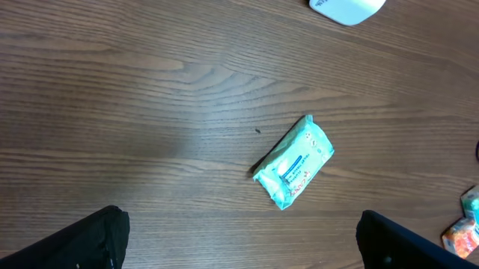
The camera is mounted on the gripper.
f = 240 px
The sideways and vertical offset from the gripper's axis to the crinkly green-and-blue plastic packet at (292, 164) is 72 mm right and 114 mm down.
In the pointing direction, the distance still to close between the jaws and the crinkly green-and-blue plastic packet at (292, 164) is 215 mm.
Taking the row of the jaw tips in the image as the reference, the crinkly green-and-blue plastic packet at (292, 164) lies above it.
